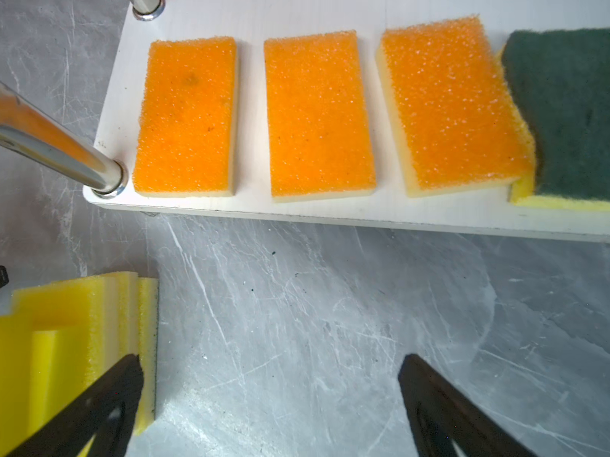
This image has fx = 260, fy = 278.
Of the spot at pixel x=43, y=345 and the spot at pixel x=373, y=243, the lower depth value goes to the spot at pixel x=43, y=345.
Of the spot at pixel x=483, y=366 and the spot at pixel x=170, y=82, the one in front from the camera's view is the spot at pixel x=170, y=82.
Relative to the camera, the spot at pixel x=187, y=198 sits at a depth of 185mm.
